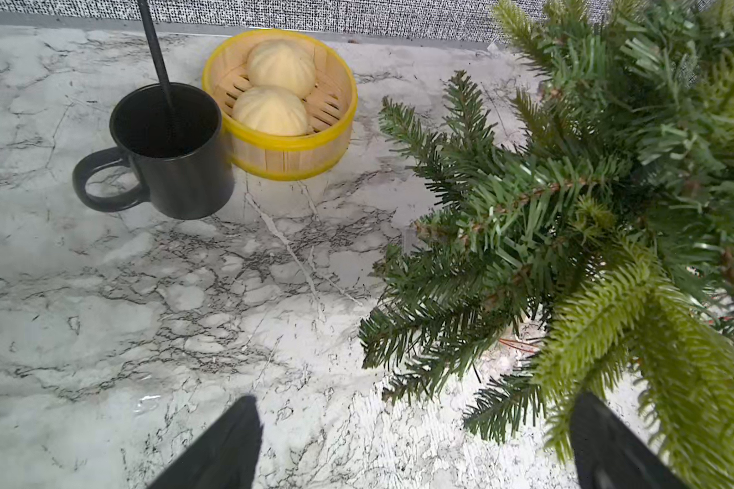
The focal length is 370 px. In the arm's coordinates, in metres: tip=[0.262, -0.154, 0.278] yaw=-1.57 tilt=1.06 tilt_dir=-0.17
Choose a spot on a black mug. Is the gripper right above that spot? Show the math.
Black mug: at (177, 159)
Going straight down, the gripper lands at: (315, 442)
Error right in the image ≈ -0.141 m
Error up in the image ≈ 0.178 m
Image right, in the arm's axes = (cos(yaw), sin(yaw)) = (cos(-1.57), sin(-1.57)) = (0.001, -1.000)
Image up, in the arm's axes = (-sin(yaw), cos(yaw)) = (1.000, 0.001)
Move = error right × image right + error up × image up = -0.141 × (0.001, -1.000) + 0.178 × (1.000, 0.001) = (0.178, 0.141) m
Goal = tip + move = (0.262, -0.154) + (0.178, 0.141) = (0.440, -0.013) m
Length of the move = √(0.178² + 0.141²) = 0.227 m
Lined up (within 0.02 m)? 0.227 ≥ 0.02, so no
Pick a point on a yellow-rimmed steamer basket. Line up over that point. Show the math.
Yellow-rimmed steamer basket: at (273, 157)
Going straight down, the gripper lands at: (315, 442)
Error right in the image ≈ -0.079 m
Error up in the image ≈ 0.235 m
Image right, in the arm's axes = (cos(yaw), sin(yaw)) = (cos(-1.57), sin(-1.57)) = (0.001, -1.000)
Image up, in the arm's axes = (-sin(yaw), cos(yaw)) = (1.000, 0.001)
Move = error right × image right + error up × image up = -0.079 × (0.001, -1.000) + 0.235 × (1.000, 0.001) = (0.235, 0.079) m
Goal = tip + move = (0.262, -0.154) + (0.235, 0.079) = (0.497, -0.075) m
Length of the move = √(0.235² + 0.079²) = 0.248 m
Lined up before moving (within 0.02 m)? 0.248 ≥ 0.02, so no
